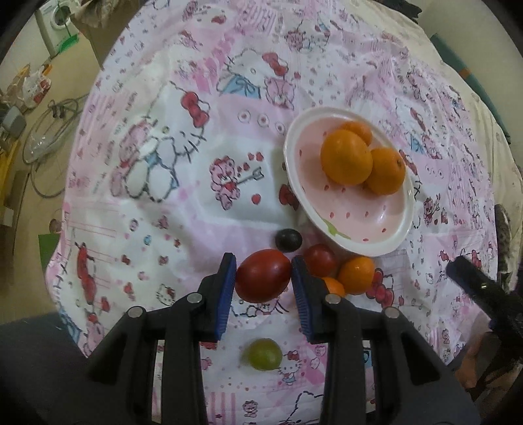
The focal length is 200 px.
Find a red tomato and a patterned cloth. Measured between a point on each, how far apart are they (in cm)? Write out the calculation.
Red tomato: pixel (264, 273), depth ≈ 11.1 cm
Patterned cloth: pixel (177, 177), depth ≈ 16.7 cm
Offset across the image ≈ 10.1 cm
Depth offset = 16.7 − 11.1 = 5.6 cm
Distance = √(offset across the image² + depth offset²) = √(10.1² + 5.6²) = 11.5 cm
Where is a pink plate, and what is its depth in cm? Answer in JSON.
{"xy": [365, 223], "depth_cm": 22.4}
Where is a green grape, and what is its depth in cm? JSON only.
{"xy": [264, 353], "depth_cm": 14.0}
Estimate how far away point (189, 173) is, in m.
0.18
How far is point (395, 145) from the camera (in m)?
0.26
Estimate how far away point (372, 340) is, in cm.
6.0
